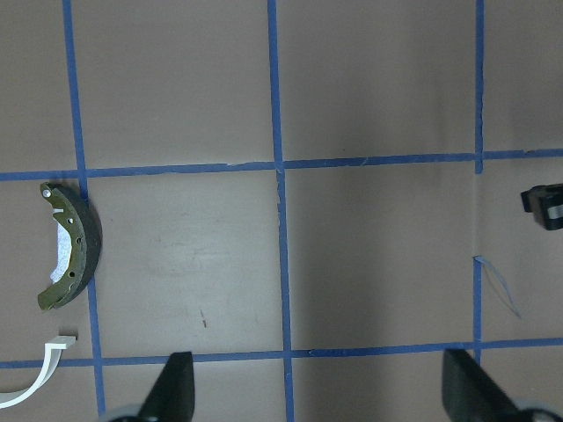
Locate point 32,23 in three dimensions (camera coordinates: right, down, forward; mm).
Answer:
(-297, -224, 478)

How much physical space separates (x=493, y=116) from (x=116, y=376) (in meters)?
0.570

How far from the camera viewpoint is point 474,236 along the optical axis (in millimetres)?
505

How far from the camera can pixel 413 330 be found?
0.517 m

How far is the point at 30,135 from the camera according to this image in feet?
1.614

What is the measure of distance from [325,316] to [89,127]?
370mm

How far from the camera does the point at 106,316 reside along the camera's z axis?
0.514 meters

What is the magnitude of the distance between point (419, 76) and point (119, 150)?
1.217ft

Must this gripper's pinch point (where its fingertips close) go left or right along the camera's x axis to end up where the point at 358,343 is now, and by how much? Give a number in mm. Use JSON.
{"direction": "right", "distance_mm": 82}

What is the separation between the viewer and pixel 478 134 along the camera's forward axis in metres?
0.493

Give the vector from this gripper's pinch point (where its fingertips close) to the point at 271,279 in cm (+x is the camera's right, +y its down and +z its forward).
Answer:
(-2.8, 2.6, 35.0)

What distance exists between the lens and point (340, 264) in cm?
50.8

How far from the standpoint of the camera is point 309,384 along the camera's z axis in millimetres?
523

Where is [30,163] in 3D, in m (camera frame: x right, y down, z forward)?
(-0.308, -0.060, 0.495)

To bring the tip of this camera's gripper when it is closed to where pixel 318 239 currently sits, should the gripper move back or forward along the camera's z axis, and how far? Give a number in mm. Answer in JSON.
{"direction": "forward", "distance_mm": 345}

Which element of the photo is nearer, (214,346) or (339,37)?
(339,37)

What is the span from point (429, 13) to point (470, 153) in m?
0.172

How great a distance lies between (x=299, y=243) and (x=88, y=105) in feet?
0.999

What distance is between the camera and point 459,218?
0.503 metres

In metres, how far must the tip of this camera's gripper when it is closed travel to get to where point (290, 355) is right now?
0.380

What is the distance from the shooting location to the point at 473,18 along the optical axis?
1.573 feet

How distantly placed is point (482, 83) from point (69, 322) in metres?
0.588

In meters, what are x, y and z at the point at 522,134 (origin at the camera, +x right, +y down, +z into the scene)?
(0.290, -0.095, 0.493)
